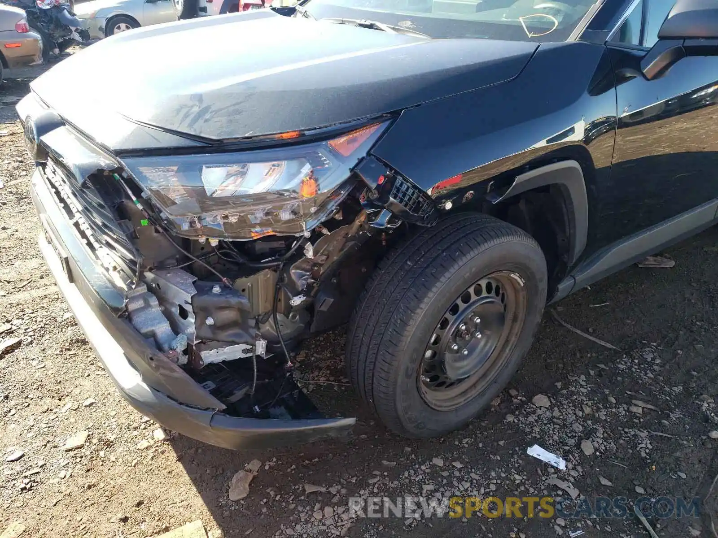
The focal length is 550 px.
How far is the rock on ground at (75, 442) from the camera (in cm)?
240.6
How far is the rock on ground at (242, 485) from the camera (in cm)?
221.7
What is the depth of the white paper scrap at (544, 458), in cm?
234.2
